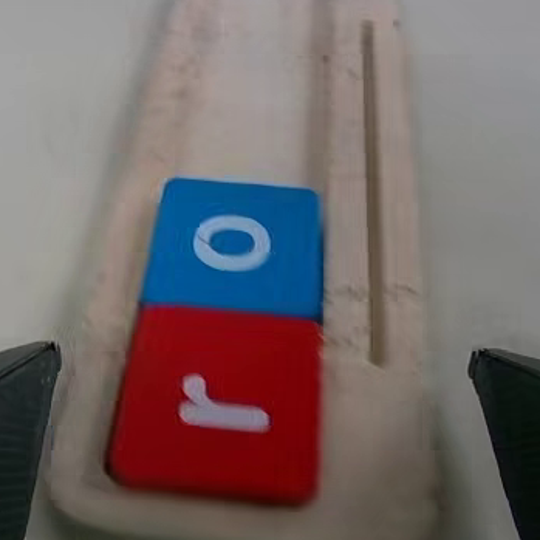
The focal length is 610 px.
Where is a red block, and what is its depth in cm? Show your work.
Pixel: (218, 404)
Edge pixels: (120, 393), (317, 414)
Apparent span = √((317 − 120)² + (414 − 393)²) = 198 px
Physical span ≈ 3.0 cm
Distance from the camera = focal length × physical span / apparent span = 610 × 3.0 / 198 = 9.2 cm
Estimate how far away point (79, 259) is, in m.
0.128
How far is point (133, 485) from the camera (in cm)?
8.7
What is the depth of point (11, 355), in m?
0.086
